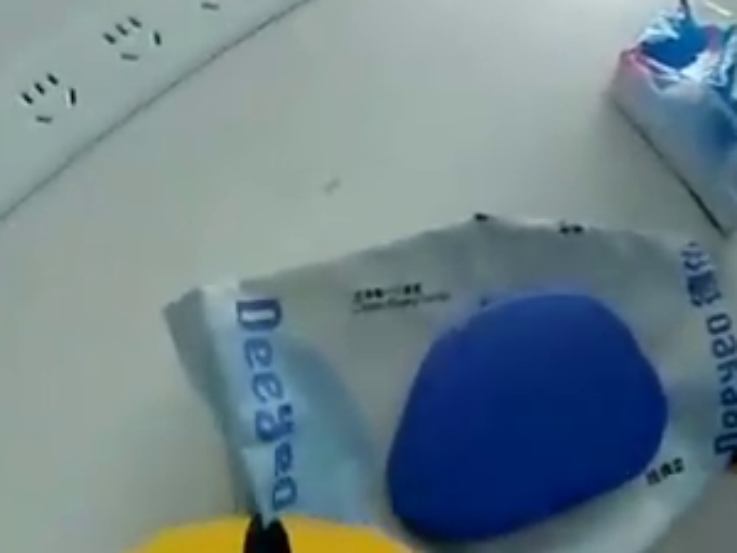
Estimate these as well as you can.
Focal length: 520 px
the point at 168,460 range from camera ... 151 mm.
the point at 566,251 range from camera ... 169 mm.
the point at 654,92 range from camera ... 216 mm.
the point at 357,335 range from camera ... 141 mm.
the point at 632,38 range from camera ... 254 mm.
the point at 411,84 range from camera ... 209 mm.
